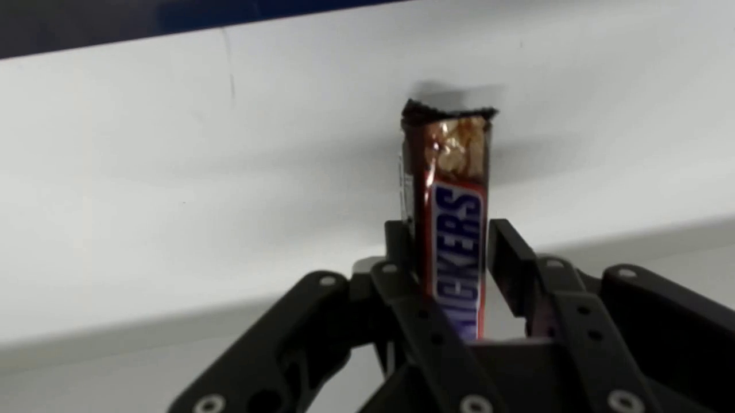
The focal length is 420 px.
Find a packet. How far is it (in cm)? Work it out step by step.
Pixel: (458, 229)
Opposite edges: (403, 218), (487, 223)
Size in pixels = √((487 - 403)² + (223 - 218)²) = 84 px
Actual size ≈ 3.1 cm
Depth = focal length · actual size / size in pixels = 420 · 3.1 / 84 = 15.5 cm
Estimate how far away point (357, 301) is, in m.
0.12
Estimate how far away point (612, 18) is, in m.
0.15
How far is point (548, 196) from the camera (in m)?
0.26
